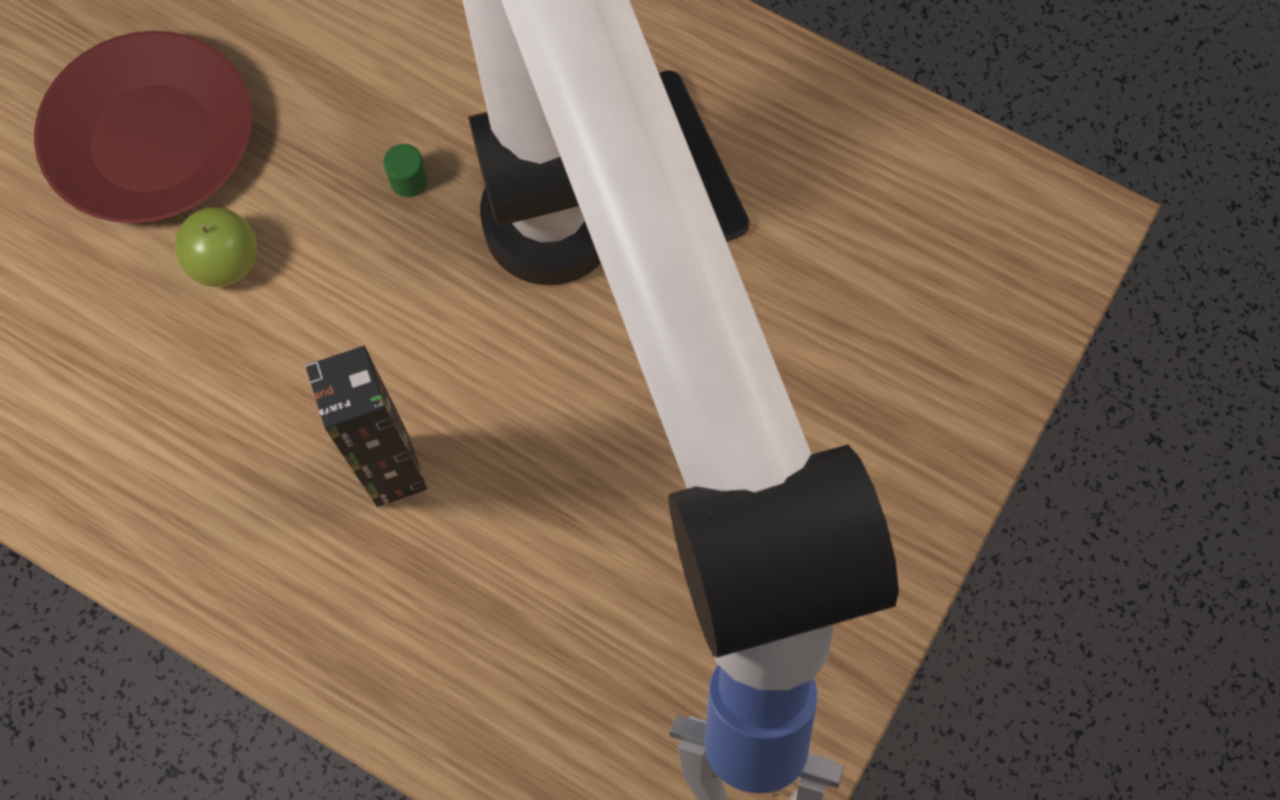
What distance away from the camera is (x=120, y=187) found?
115.6cm

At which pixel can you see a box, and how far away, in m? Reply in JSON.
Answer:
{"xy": [366, 425], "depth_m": 0.918}

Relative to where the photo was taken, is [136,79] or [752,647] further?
[136,79]

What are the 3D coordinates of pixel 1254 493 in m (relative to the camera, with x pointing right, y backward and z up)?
(0.710, -1.713, -0.108)

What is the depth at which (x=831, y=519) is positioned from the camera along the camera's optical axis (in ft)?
2.14

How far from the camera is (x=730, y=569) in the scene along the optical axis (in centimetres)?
64.5

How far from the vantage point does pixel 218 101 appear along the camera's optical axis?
1.17 metres

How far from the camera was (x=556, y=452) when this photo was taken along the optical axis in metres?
1.09

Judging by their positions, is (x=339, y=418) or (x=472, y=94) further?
(x=472, y=94)

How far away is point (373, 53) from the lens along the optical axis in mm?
1199

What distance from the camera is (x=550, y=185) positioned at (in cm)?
101.4

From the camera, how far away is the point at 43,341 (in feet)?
3.67

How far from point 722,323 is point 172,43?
689 millimetres

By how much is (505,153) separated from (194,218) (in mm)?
258

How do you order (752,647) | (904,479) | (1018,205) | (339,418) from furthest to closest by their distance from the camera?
(1018,205) > (904,479) > (339,418) > (752,647)

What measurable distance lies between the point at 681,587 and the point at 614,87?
45.3 centimetres

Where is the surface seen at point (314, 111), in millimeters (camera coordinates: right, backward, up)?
(-260, -1182, 230)

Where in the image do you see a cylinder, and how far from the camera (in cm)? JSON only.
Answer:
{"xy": [405, 170], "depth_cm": 112.7}

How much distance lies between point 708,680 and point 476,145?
1.328 ft
